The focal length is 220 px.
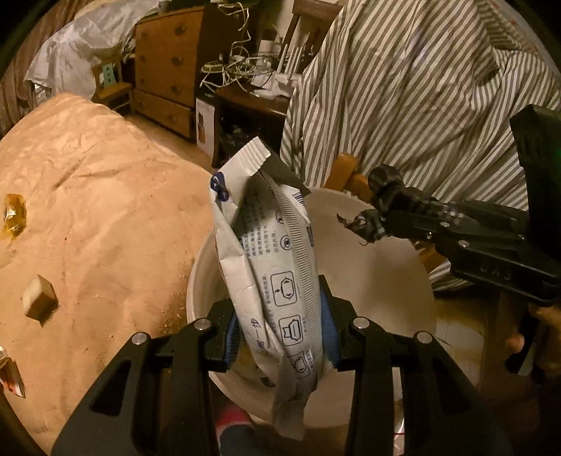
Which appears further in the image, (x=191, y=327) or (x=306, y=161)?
(x=306, y=161)

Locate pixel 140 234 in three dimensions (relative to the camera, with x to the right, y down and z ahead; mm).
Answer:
(-150, 3, 193)

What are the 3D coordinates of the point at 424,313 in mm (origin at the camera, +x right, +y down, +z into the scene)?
(167, 94, 199)

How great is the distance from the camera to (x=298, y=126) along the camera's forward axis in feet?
2.114

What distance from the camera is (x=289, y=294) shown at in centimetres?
8.6

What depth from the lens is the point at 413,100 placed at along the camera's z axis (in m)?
0.436

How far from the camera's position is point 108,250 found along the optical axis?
0.171 metres

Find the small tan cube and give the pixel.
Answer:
(39,302)

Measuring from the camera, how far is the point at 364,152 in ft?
1.904

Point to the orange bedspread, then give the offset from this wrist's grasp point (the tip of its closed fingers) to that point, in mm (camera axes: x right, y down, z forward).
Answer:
(105,218), offset (-207, -52, 58)

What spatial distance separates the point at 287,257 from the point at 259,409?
0.117 m

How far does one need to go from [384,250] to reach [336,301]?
205 mm

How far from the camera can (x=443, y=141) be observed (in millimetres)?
444

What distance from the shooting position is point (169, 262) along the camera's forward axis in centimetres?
18.9

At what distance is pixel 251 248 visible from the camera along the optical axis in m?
0.087

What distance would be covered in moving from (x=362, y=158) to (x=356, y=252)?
0.416 metres

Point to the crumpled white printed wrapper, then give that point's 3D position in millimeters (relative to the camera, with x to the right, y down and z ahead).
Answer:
[277, 281], at (-2, 20, 86)

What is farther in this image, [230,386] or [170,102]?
[170,102]

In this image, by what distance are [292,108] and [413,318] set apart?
2.218 ft
